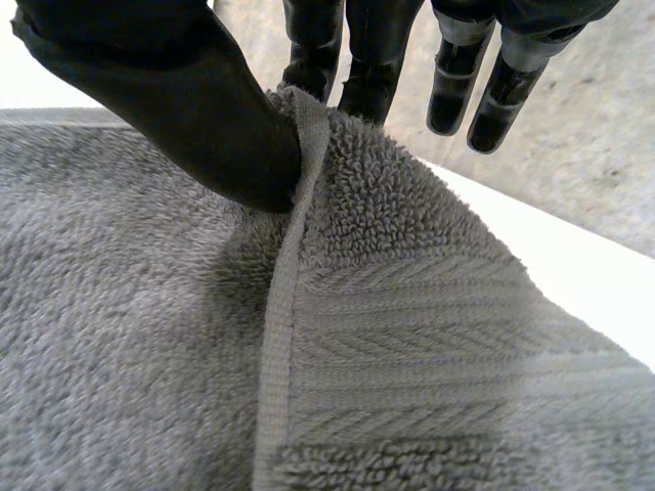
[request] Range to the point at 534,221?
[reply] It's about 51.1 cm away.
[request] What's the length of the vector from the point at 538,228 to the point at 543,148?
[reply] Around 11.7 cm.
[request] Please report the distance between the lens and the point at 543,148.
[reply] 53.4 cm, roughly.
[request] Please compute the straight-line distance between the point at 534,221 and the point at 569,206.
[reply] 6.3 cm or so.
[request] From where this photo was taken, how far away is the point at 515,188?
[reply] 56.5 cm or so.
[request] Not the pixel distance, the real one: how far is the point at 593,129 from the point at 515,188?
[reply] Looks like 11.5 cm.
[request] Depth to the point at 577,174, please.
[reply] It's about 51.7 cm away.
